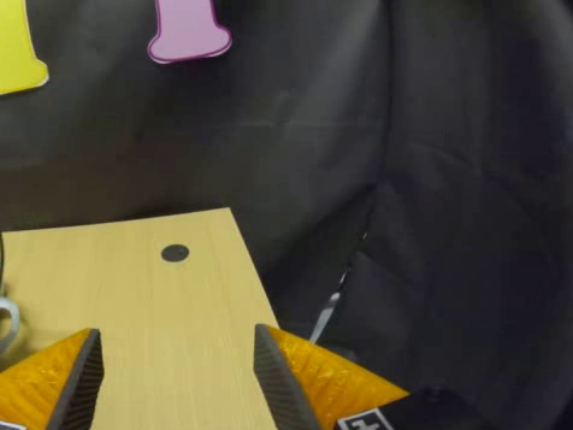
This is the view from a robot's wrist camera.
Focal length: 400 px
I'd like the distance from the camera to pixel [129, 146].
Around 72.7cm.
So which is further, pixel [181, 389] or pixel [395, 134]?
The farther one is pixel [395, 134].
What distance is there between pixel [193, 22] and pixel [181, 389]?
About 71.3cm.
Which object has the greater depth, pixel [311, 172] or pixel [113, 1]?
That would be pixel [311, 172].
How far off is pixel [211, 45] from whoever took this picture?
Approximately 65.5cm.
Check whether the distance from the camera to pixel [193, 22] exceeds 100cm. True or false?
false
